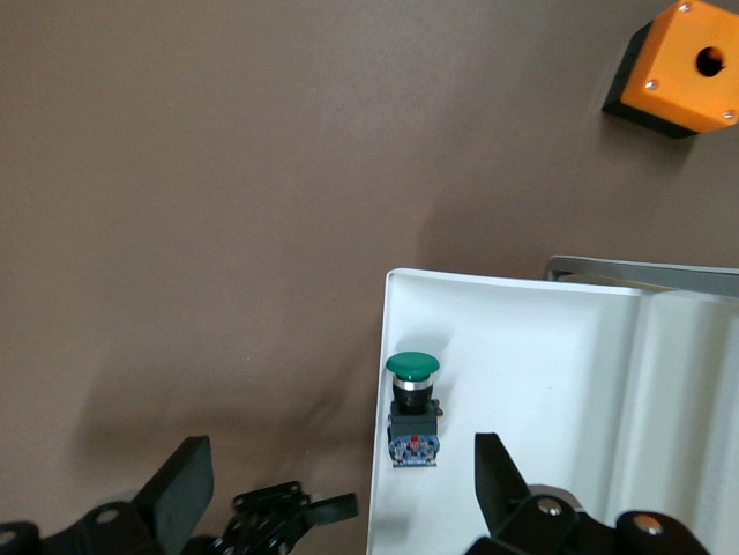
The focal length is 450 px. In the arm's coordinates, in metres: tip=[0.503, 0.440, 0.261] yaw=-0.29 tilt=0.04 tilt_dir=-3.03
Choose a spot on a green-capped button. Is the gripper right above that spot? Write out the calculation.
Green-capped button: pixel (411, 364)
Spot straight below the gripper: (369, 306)
Error right in the image: about 0.033 m
Error up in the image: about -0.021 m
Image right, in the arm's axes = (cos(yaw), sin(yaw)) = (cos(-0.29), sin(-0.29)) = (0.958, -0.286)
Image up, in the arm's axes = (-sin(yaw), cos(yaw)) = (0.286, 0.958)
Move = error right * image right + error up * image up = 0.033 * (0.958, -0.286) + (-0.021) * (0.286, 0.958) = (0.026, -0.030) m
Target = tip + move = (0.503, 0.440) + (0.026, -0.030) = (0.529, 0.410) m
Length of the move = sqrt(0.026^2 + (-0.030)^2) = 0.040 m
Lined up (within 0.02 m)? 0.040 >= 0.02, so no
